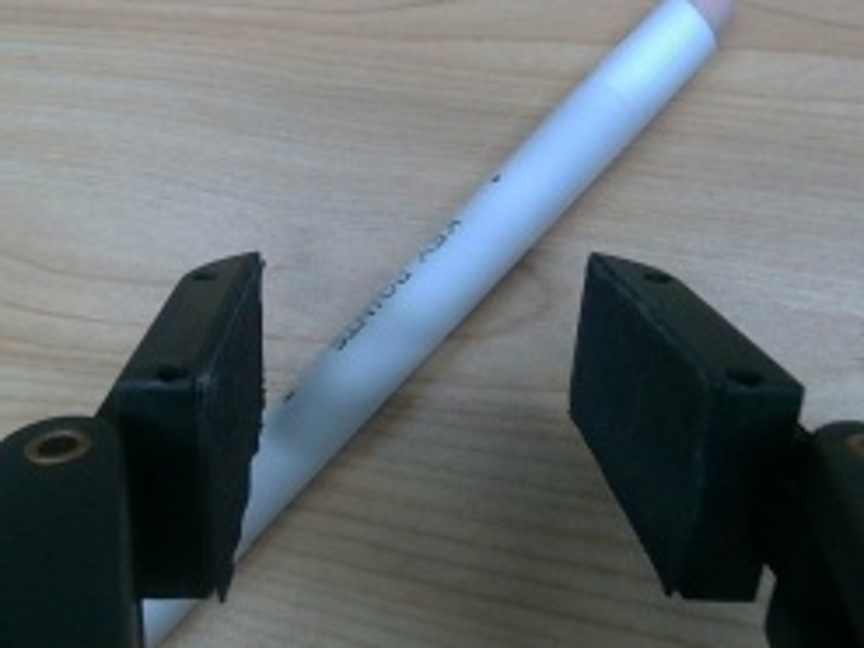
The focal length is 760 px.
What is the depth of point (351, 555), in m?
0.115
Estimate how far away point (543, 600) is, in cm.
10.8
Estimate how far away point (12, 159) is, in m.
0.153
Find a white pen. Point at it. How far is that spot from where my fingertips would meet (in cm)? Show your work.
Where the fingertips would meet: at (405, 327), depth ~ 11.2 cm
White pen: at (533, 159), depth ~ 12.2 cm
Forward = object depth - fingertip depth = 12.2 - 11.2 = 1.0 cm
Right of the fingertips ~ 2.1 cm
Down from the fingertips ~ -2.6 cm
Straight-line distance = sqrt(forward**2 + right**2 + down**2) = sqrt(1.0**2 + 2.1**2 + (-2.6)**2) = 3.5 cm
